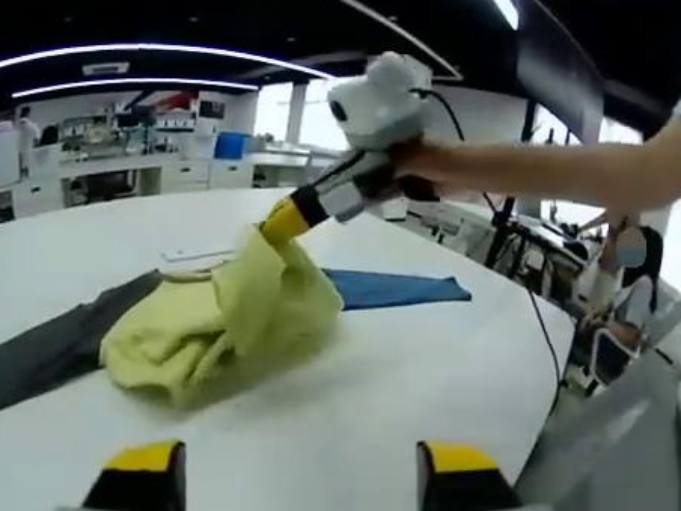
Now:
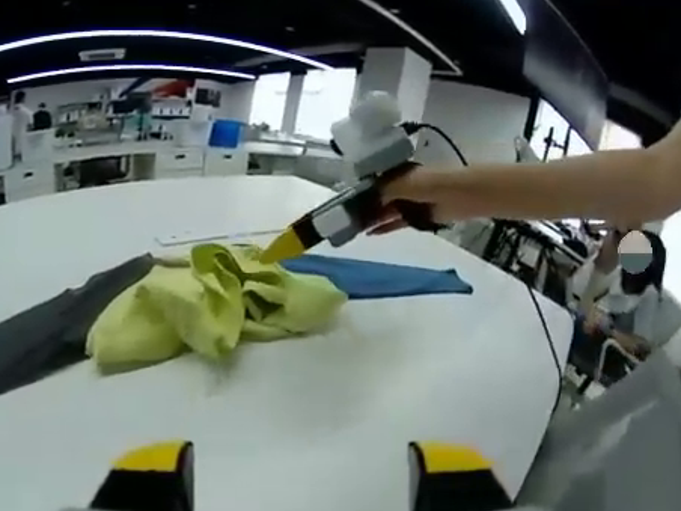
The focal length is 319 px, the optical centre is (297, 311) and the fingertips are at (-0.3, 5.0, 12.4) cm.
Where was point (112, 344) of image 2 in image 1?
[124, 355]
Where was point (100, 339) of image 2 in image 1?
[112, 351]
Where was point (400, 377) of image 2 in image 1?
[396, 384]
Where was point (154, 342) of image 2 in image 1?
[164, 354]
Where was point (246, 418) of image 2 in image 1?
[248, 425]
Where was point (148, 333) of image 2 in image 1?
[158, 345]
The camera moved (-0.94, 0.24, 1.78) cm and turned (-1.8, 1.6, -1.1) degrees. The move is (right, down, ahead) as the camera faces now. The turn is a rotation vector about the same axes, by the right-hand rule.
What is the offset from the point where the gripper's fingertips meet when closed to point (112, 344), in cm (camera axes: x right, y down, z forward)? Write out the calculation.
In image 1: (124, 355)
Lens distortion: too large to triangulate
Depth ~ 26.5 cm
Right of the camera ~ -17.7 cm
Down from the camera ~ 3.2 cm
Offset = (right, down, depth) - fingertips = (-17.7, 3.2, 26.5) - (-0.3, 5.0, 12.4) = (-17.4, -1.8, 14.1) cm
Is that point where the fingertips would close? no
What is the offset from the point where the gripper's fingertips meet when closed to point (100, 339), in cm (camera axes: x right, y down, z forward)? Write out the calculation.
In image 1: (112, 351)
Lens distortion: too large to triangulate
Depth ~ 26.7 cm
Right of the camera ~ -19.3 cm
Down from the camera ~ 2.8 cm
Offset = (right, down, depth) - fingertips = (-19.3, 2.8, 26.7) - (-0.3, 5.0, 12.4) = (-19.0, -2.2, 14.3) cm
Is that point where the fingertips would close? no
